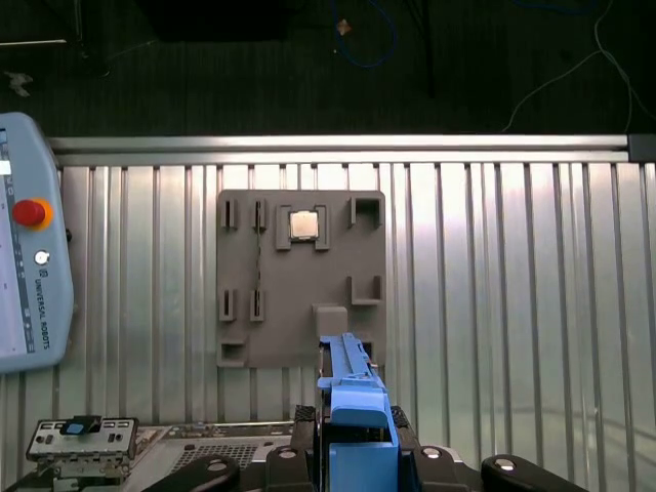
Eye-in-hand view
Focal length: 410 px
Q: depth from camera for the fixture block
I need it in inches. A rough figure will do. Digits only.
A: 20
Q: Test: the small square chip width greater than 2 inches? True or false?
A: false
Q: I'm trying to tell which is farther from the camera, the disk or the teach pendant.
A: teach pendant
